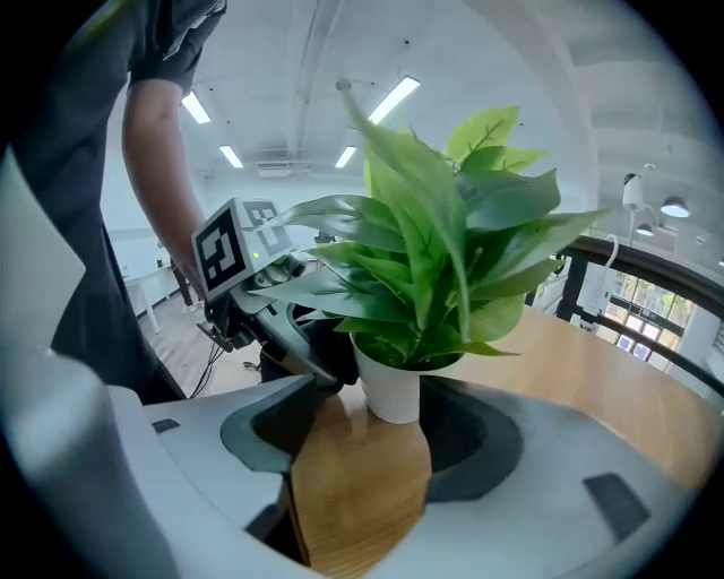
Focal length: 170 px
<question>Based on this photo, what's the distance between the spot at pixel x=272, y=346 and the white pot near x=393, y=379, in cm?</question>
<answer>~11.0cm</answer>
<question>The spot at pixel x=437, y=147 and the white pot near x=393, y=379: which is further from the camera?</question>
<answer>The spot at pixel x=437, y=147 is farther.</answer>
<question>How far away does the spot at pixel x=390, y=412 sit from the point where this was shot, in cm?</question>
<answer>15.5cm.</answer>
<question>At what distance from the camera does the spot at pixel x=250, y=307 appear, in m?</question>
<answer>0.126m from the camera.</answer>
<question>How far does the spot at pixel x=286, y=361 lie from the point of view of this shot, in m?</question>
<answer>0.142m, roughly.</answer>
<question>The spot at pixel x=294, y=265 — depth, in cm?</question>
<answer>Roughly 16.5cm.</answer>
